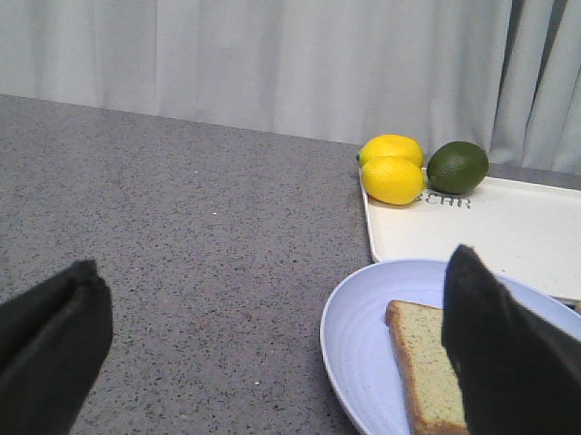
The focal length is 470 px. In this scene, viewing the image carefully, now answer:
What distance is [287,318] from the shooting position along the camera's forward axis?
0.379 m

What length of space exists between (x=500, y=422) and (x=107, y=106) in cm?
75.7

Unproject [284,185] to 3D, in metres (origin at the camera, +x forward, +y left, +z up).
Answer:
(0.586, 0.007, 0.040)

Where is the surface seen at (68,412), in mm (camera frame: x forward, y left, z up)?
(85, 38, -34)

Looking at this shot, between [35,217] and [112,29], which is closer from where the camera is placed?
[35,217]

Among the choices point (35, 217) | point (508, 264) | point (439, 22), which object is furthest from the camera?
point (439, 22)

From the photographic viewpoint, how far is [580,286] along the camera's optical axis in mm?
470

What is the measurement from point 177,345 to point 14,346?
11.14 inches

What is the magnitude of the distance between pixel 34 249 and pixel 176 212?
0.441 ft

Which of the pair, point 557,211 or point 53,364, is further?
point 557,211

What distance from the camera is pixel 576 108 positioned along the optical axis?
2.349 ft

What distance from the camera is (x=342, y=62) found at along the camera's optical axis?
0.690 m

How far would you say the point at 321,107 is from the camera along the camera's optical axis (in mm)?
727

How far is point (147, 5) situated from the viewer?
2.147ft

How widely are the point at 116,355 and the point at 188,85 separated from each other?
1.597 ft

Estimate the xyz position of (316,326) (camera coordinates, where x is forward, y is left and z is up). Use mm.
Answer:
(376, -20, -85)

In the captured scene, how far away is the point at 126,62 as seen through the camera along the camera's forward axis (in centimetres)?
69.8

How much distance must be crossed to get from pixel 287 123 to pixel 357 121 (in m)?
0.109

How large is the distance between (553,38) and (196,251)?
58.7cm

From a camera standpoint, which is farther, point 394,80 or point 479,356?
point 394,80

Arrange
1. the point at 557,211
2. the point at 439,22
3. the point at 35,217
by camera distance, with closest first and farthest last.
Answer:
the point at 35,217
the point at 557,211
the point at 439,22

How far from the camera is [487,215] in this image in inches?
22.74

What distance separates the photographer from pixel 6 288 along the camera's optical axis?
368 millimetres
